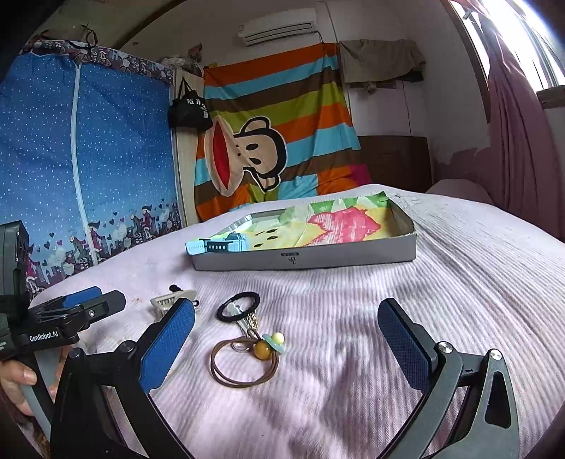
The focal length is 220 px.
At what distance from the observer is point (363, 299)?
0.201 m

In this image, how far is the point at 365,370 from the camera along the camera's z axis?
0.122 metres

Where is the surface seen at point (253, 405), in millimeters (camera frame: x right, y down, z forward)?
(-22, 116, 117)

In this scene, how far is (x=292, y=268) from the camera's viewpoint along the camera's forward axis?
11.55 inches

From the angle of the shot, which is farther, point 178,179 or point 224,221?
point 178,179

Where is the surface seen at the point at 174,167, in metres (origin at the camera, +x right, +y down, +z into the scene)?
(-0.774, -0.497, 1.342)

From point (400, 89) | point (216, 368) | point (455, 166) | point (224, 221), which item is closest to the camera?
point (216, 368)

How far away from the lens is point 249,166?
152.9cm

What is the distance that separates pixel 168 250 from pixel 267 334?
0.970 ft

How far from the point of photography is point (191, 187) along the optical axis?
1.517 meters

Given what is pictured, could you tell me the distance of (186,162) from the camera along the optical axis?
4.724ft

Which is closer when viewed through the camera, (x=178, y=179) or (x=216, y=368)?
(x=216, y=368)

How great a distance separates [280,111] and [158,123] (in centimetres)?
97.4

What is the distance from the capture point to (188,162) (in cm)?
145.4

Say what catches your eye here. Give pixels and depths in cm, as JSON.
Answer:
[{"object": "tray", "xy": [353, 256], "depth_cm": 25.1}]

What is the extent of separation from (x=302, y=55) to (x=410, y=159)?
1321 mm

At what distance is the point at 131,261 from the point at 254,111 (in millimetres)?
1686

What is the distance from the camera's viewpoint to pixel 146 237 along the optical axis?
101.2cm
